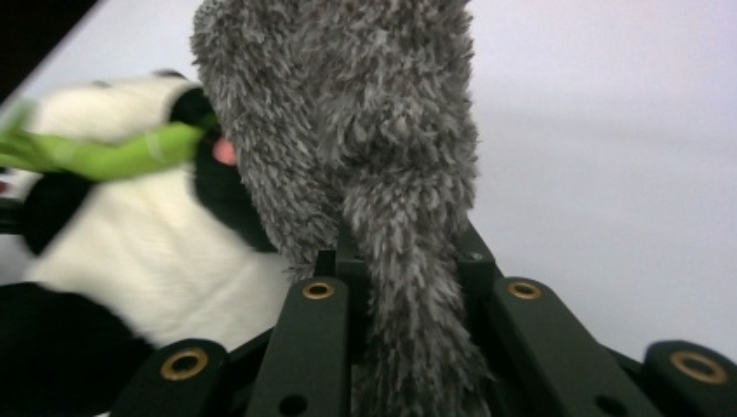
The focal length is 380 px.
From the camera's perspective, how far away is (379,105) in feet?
0.272

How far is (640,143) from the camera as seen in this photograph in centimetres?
21.2

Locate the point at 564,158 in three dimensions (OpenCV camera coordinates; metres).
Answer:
(0.116, -0.029, 0.222)

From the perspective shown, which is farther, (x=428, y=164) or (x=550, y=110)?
(x=550, y=110)

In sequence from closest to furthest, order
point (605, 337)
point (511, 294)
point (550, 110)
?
point (511, 294) → point (605, 337) → point (550, 110)

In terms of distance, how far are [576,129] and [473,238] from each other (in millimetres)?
182

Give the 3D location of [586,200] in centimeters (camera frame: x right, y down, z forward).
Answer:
(12.1, -0.4, 20.7)

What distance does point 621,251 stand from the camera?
0.192 m

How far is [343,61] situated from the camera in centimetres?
9.0

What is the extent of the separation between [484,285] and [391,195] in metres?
0.027

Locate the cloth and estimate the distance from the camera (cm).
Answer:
[383,174], 8.6 cm

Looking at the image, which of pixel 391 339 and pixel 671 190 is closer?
pixel 391 339

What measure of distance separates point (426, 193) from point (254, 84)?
58 millimetres

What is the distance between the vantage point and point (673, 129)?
0.210 meters

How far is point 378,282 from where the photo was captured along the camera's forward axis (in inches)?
3.07

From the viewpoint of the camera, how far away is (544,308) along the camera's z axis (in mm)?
67

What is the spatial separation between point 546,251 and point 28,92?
62.8 centimetres

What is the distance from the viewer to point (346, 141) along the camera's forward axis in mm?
87
